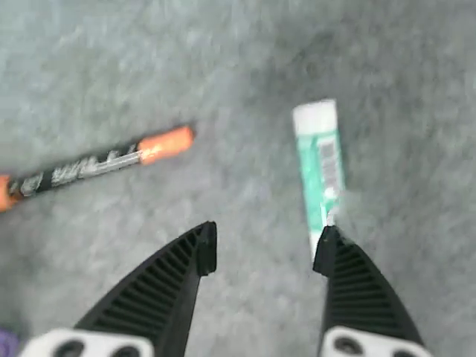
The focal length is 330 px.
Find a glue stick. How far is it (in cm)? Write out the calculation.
Location: (322, 163)
Opposite edges: (302, 182), (343, 177)
Apparent size = √((343 − 302)² + (182 − 177)²) = 41 px
Real size ≈ 2.1 cm
Depth = focal length × real size ÷ apparent size = 330 × 2.1 ÷ 41 = 16.9 cm
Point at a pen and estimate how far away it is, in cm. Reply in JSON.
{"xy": [96, 168], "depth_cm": 18.6}
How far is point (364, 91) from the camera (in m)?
0.178
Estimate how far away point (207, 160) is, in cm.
18.6
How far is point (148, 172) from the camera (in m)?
0.188
